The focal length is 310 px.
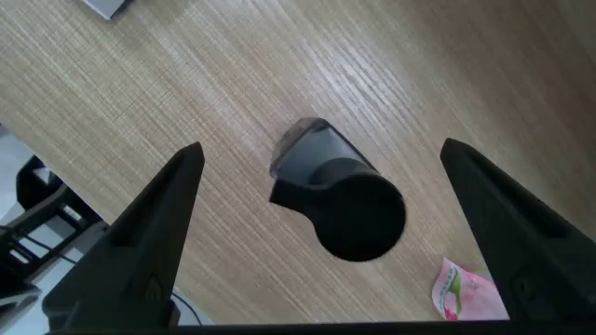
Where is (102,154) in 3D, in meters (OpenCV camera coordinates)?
(-0.145, -0.008, 0.225)

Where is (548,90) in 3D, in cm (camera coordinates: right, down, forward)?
(20.6, -6.2, 24.7)

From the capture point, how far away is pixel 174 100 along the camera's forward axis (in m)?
0.22

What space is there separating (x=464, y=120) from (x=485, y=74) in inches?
1.54

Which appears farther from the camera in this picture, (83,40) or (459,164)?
(83,40)

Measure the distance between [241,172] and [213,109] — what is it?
5.2 cm

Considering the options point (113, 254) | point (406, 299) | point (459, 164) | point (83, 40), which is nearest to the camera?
point (113, 254)

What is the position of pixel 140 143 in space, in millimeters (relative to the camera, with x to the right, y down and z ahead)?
(-118, -17, 226)

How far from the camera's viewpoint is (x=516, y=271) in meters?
0.08

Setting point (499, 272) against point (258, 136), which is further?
point (258, 136)

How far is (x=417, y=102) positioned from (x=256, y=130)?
128mm

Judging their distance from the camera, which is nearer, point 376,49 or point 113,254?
point 113,254

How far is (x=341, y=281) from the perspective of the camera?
10.14 inches

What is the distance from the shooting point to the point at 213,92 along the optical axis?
22.5cm

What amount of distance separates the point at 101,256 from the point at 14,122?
22.2 centimetres

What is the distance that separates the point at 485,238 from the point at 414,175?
0.523ft

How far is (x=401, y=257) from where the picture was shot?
0.847ft

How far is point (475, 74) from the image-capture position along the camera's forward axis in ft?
0.79

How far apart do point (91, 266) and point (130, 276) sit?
0.01 metres

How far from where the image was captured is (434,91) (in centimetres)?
23.9

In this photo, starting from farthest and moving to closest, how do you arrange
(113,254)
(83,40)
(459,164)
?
(83,40), (459,164), (113,254)

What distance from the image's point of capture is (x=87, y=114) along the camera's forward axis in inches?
8.65

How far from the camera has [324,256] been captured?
9.95 inches
